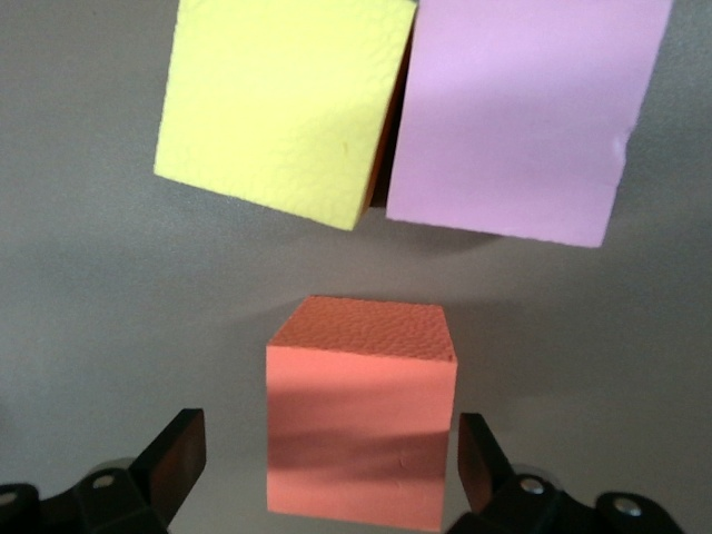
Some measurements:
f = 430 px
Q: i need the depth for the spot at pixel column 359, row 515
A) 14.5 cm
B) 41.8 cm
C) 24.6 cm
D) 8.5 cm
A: A
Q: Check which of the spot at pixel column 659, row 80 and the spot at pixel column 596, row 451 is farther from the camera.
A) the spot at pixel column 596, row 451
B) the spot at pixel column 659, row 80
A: A
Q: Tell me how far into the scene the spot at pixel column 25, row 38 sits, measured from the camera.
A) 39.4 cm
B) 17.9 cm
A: B
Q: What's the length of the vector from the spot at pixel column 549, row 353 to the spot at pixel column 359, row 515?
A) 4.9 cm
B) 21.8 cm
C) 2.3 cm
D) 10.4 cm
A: D
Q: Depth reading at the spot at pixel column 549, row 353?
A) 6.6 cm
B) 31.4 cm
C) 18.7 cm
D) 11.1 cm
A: C
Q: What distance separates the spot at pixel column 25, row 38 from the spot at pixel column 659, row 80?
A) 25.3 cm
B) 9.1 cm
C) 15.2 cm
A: A
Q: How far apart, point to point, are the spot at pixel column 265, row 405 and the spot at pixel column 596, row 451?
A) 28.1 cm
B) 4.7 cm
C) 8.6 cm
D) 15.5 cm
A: D
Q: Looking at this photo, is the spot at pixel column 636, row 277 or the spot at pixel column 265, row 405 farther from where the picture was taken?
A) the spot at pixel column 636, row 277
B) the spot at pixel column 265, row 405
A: B
